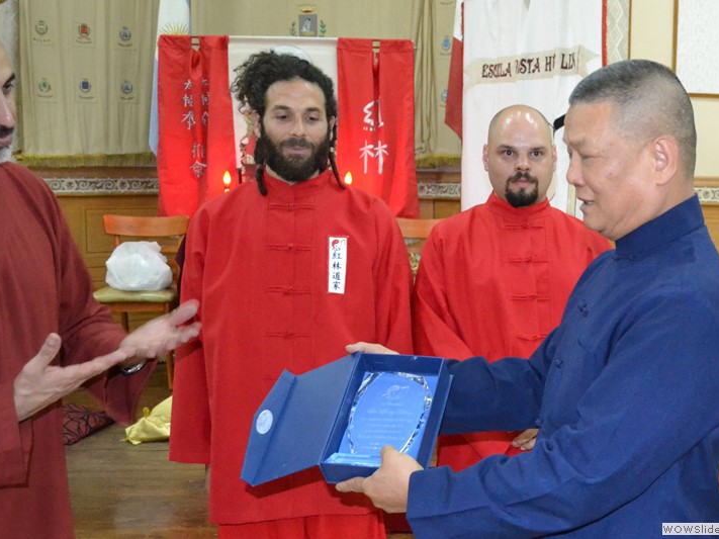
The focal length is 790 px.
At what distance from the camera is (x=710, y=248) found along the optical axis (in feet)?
4.62

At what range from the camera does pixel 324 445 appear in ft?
5.13

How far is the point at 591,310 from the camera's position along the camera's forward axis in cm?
152

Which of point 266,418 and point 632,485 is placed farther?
point 266,418

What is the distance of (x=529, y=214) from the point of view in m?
2.80

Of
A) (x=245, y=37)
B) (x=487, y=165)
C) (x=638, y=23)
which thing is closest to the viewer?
(x=487, y=165)

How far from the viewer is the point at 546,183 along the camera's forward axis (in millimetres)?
2787

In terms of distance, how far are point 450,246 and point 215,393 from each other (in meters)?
0.98

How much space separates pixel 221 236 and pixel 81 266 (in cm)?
46

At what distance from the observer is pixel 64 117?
6314 millimetres

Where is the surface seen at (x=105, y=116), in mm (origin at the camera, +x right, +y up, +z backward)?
(-2068, 1244, -6380)

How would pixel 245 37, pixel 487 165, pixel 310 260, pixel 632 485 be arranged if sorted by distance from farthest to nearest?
1. pixel 245 37
2. pixel 487 165
3. pixel 310 260
4. pixel 632 485

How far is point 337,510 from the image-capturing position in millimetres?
2292

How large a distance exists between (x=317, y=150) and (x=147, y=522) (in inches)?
82.3

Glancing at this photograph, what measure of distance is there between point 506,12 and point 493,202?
161 centimetres

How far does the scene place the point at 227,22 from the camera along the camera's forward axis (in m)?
6.44

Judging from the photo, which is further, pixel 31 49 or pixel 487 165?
pixel 31 49

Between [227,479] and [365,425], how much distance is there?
2.70ft

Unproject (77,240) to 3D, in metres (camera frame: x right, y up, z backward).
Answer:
(-2.34, 0.24, -6.48)

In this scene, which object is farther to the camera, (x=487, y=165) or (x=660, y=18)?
(x=660, y=18)

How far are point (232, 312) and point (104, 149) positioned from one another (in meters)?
4.55

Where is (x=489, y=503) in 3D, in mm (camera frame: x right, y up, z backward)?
(224, -402, -1354)

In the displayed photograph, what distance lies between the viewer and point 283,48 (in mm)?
5444
